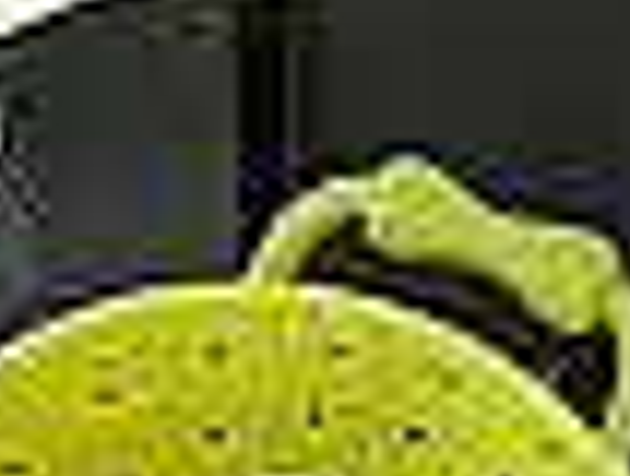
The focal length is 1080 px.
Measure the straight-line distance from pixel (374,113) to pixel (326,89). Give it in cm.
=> 3.4 cm
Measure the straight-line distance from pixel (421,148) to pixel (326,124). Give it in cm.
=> 6.4 cm
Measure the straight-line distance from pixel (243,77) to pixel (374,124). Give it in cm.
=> 6.8 cm
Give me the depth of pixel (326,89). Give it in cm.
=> Its depth is about 56.5 cm.
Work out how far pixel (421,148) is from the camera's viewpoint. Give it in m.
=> Estimated at 0.514 m.
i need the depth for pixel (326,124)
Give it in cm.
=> Looks like 55.9 cm.
